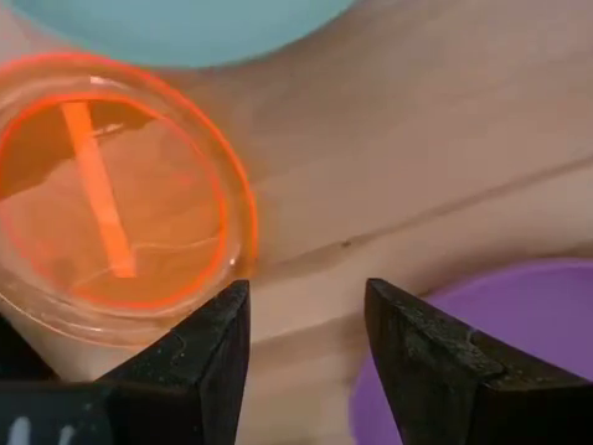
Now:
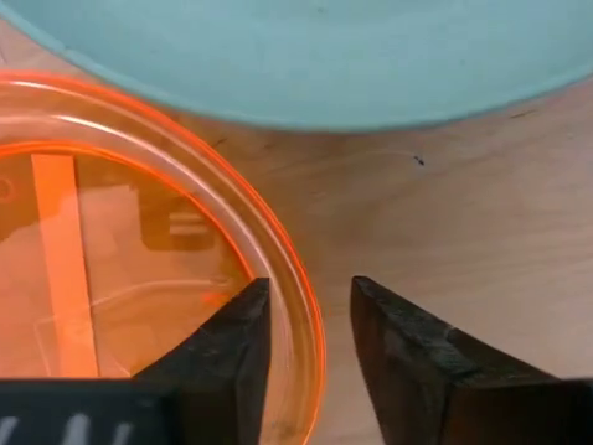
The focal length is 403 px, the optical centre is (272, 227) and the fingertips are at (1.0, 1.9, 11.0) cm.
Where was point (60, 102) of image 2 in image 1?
[71, 69]
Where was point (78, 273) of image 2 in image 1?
[108, 193]
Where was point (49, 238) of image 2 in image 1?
[83, 168]
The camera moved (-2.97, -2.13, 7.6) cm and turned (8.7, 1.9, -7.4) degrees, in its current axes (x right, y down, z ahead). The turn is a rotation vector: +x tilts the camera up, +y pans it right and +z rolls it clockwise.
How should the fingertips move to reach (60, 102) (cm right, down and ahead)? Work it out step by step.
Match in image 1: (71, 69)
Lens distortion: small
Corrected for the turn = (71, 69) rotated by (-8.7, -1.9, 7.4) degrees = (82, 110)
Disparity in x = 82 - 60 = 22 px
Pixels from centre = 82 - 272 = -190 px
Depth = (focal length * move right - pixels from centre * move ahead) / disparity = (403 * (-2.97) - (-190) * 7.6) / 22 = (-1196.91 - (-1444)) / 22 = 247.09 / 22 = 11.2 cm
Right of the camera = (x - centre x) * depth / focal length = (60 - 272) * 11.2 / 403 = -5.9 cm
Down from the camera = (y - centre y) * depth / focal length = (102 - 227) * 11.2 / 403 = -3.5 cm
From the fingertips = (right, down, depth) - fingertips = (-5.9, -3.5, 11.2) - (1.0, 1.9, 11.0) = (-6.9, -5.4, 0.2) cm
Between the fingers? no
